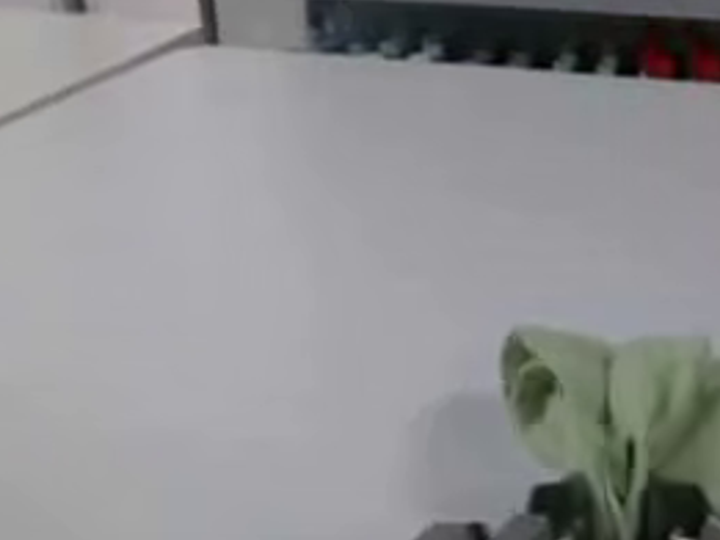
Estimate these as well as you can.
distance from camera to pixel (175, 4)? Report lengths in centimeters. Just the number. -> 229.1
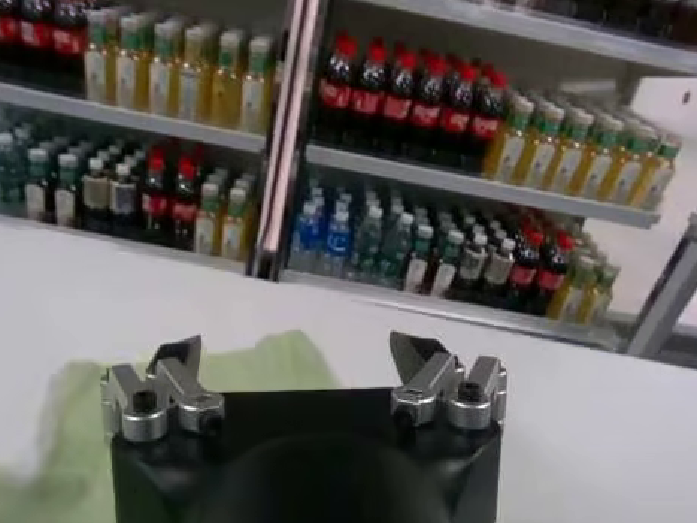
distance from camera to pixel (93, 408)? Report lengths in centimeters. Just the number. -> 25.6
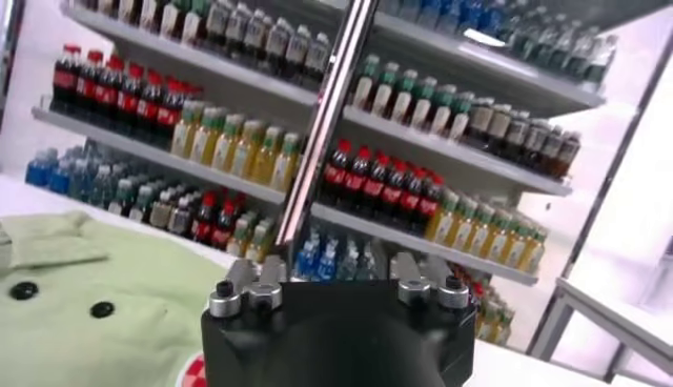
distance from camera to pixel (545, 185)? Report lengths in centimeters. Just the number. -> 125.7
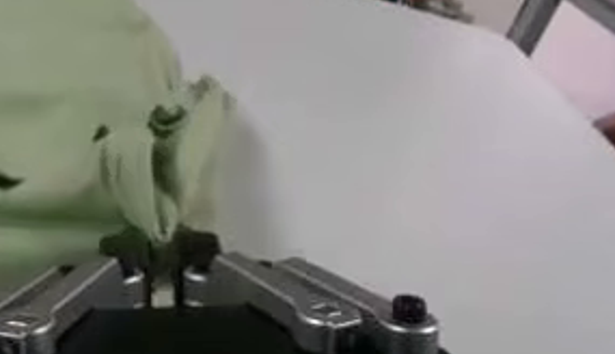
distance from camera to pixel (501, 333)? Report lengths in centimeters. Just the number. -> 34.3
